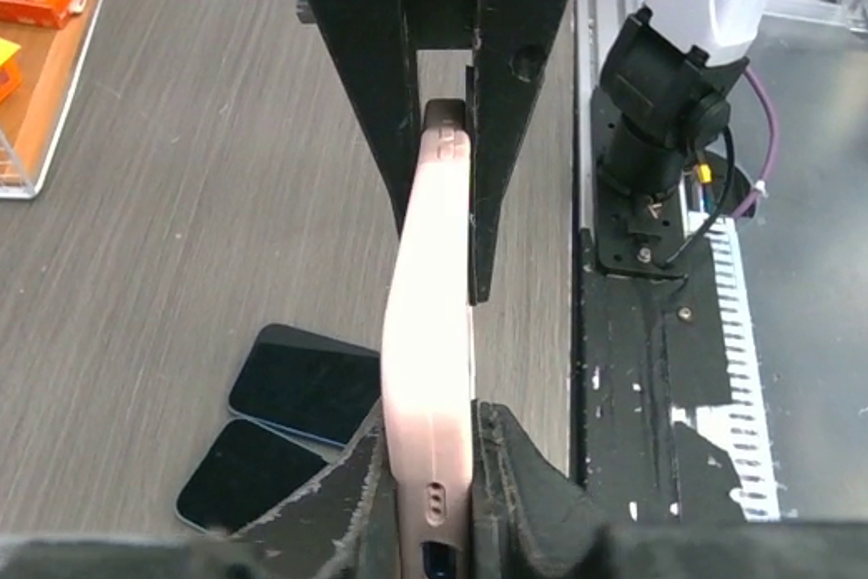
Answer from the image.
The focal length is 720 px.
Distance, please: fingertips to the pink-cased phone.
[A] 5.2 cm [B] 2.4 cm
[A] 5.2 cm
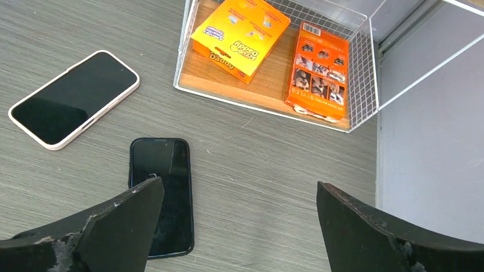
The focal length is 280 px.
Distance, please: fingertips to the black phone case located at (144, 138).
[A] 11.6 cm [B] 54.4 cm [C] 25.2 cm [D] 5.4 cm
[C] 25.2 cm
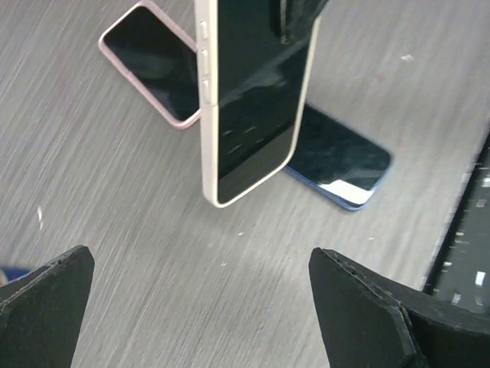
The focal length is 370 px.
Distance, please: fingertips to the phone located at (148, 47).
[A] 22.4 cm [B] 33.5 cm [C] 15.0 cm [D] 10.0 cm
[B] 33.5 cm
